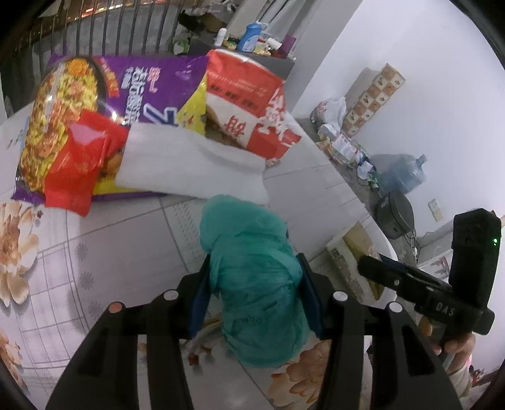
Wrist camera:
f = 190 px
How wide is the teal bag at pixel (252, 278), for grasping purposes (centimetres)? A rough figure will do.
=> 5
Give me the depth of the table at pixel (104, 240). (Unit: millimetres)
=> 123
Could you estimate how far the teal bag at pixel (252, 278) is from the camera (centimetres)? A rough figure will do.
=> 9
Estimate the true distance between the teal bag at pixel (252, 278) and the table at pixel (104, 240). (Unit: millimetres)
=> 125
